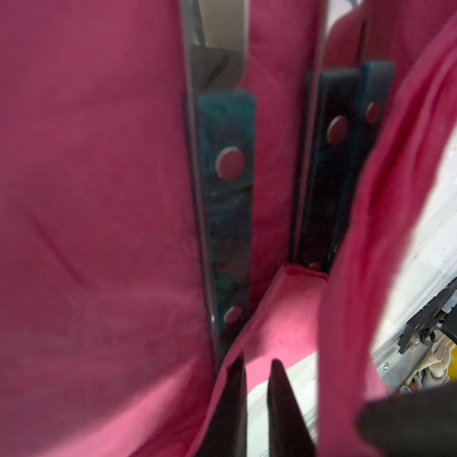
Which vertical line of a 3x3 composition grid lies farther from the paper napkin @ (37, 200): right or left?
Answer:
right
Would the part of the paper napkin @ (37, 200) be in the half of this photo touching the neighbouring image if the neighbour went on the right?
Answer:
no
